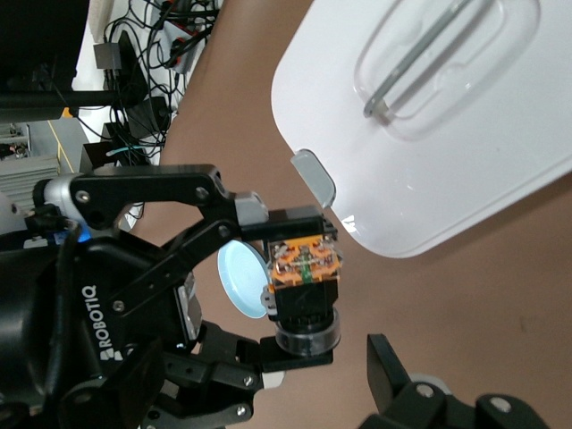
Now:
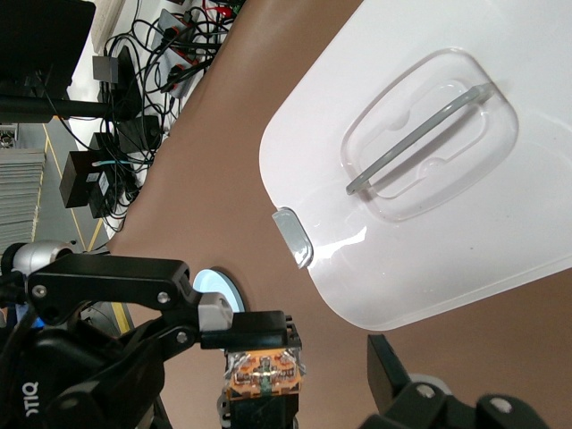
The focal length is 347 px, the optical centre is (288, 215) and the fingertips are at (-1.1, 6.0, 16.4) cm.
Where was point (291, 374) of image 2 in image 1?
[330, 261]
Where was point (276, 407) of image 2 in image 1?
[318, 293]
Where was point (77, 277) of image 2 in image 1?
[116, 179]
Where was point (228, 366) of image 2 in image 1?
[269, 258]
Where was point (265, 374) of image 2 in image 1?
[305, 263]
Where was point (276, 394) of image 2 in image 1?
[317, 281]
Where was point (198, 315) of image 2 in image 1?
[236, 210]
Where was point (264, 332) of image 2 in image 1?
[301, 220]
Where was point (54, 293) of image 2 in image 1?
[97, 197]
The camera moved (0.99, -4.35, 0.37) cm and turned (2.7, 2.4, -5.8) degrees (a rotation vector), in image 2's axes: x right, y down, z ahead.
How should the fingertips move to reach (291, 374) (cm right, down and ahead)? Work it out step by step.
In image 1: (330, 261)
Lens distortion: small
Without the rotation = (330, 261) rotated by (-2.7, -2.4, 5.8) degrees = (310, 281)
Parallax in y = 281 - 374 = -93 px
Pixels from centre = 281 - 215 = 66 px
Depth = (focal length * move down - pixels from centre * move ahead) / parallax = (347 * (-4.35) - 66 * 0.37) / (-93) = (-1509.45 - 24.42) / (-93) = -1533.87 / (-93) = 16.5 cm
Right of the camera = (x - centre x) * depth / focal length = (291 - 288) * 16.5 / 347 = 0.1 cm
Down from the camera = (y - centre y) * depth / focal length = (374 - 215) * 16.5 / 347 = 7.6 cm
Offset = (right, down, depth) - fingertips = (0.1, 7.6, 16.5) - (-1.1, 6.0, 16.4) = (1.2, 1.6, 0.1) cm
Would closing now pinch that exact spot? maybe
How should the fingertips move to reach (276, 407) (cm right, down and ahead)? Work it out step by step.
In image 1: (318, 293)
Lens distortion: small
Without the rotation = (318, 293) rotated by (-2.7, -2.4, 5.8) degrees = (295, 312)
Parallax in y = 312 - 407 = -95 px
Pixels from centre = 312 - 215 = 97 px
Depth = (focal length * move down - pixels from centre * move ahead) / parallax = (347 * (-4.35) - 97 * 0.37) / (-95) = (-1509.45 - 35.89) / (-95) = -1545.34 / (-95) = 16.3 cm
Right of the camera = (x - centre x) * depth / focal length = (276 - 288) * 16.3 / 347 = -0.6 cm
Down from the camera = (y - centre y) * depth / focal length = (407 - 215) * 16.3 / 347 = 9.0 cm
Offset = (right, down, depth) - fingertips = (-0.6, 9.0, 16.3) - (-1.1, 6.0, 16.4) = (0.5, 3.0, -0.1) cm
Would closing now pinch that exact spot? no
